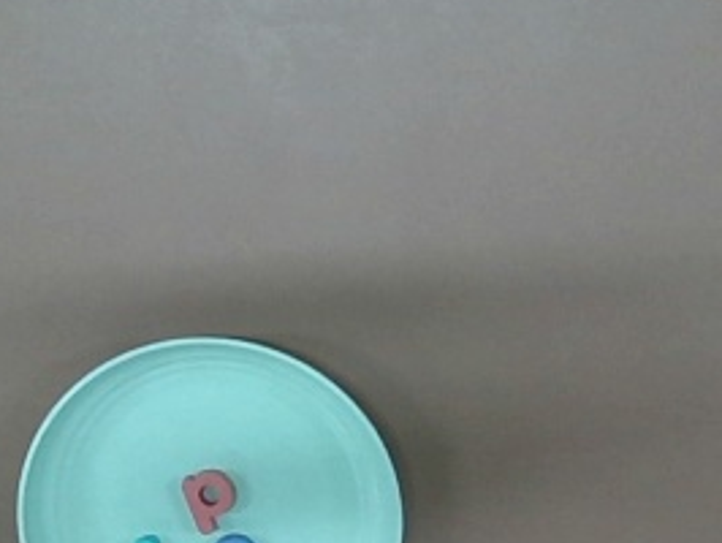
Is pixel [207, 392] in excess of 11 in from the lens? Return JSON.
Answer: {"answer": true}
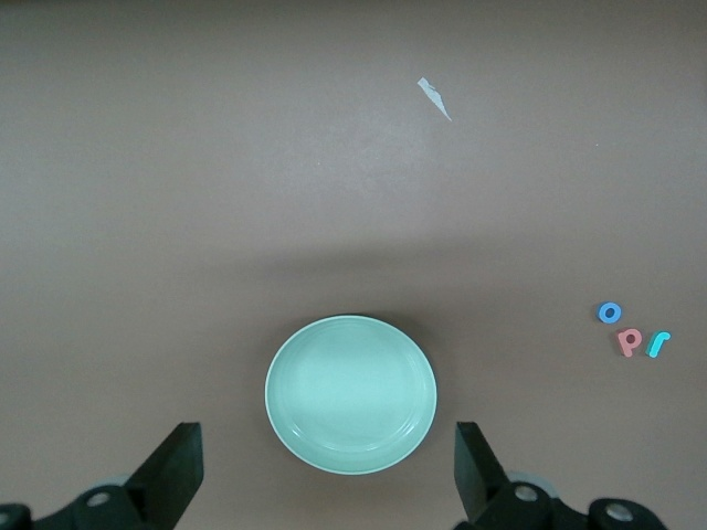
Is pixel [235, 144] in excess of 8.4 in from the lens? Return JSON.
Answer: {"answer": true}
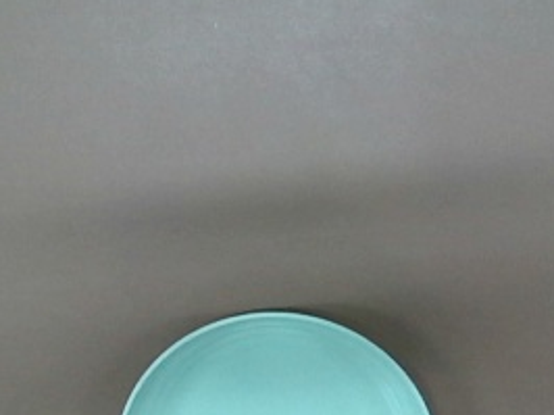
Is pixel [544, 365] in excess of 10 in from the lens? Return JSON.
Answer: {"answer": true}
